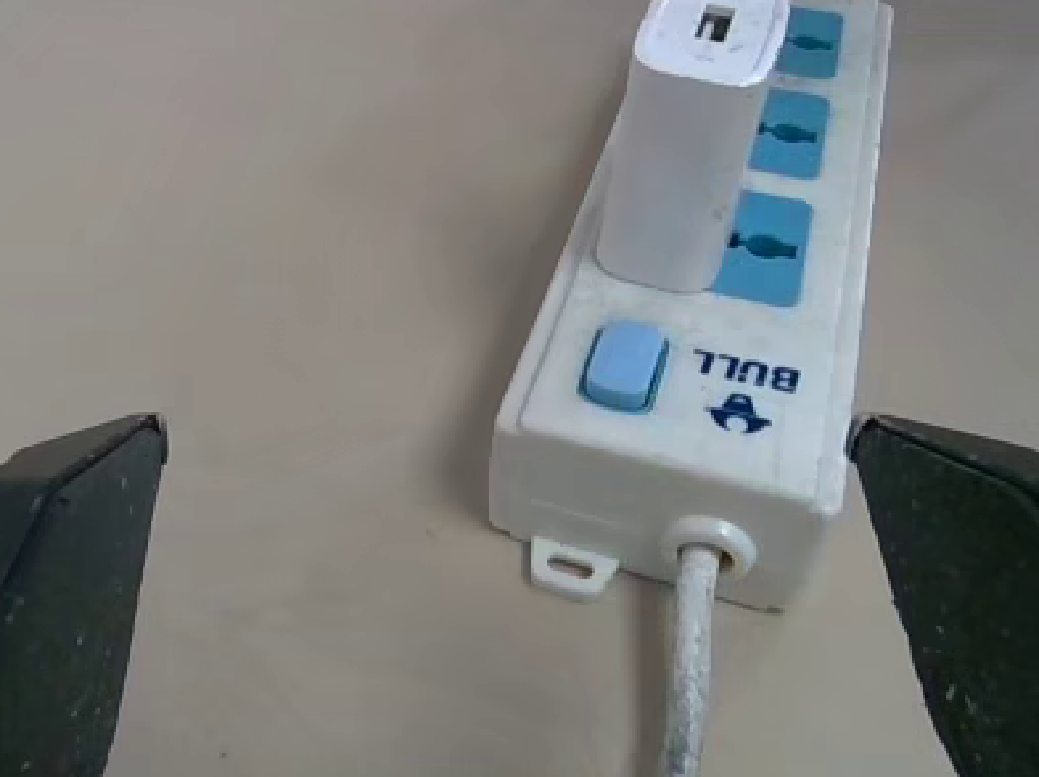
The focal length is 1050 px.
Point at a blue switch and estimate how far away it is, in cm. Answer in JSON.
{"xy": [617, 371], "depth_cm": 17.3}
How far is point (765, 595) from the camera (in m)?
0.178
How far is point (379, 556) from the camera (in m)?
0.190
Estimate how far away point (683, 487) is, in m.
0.167
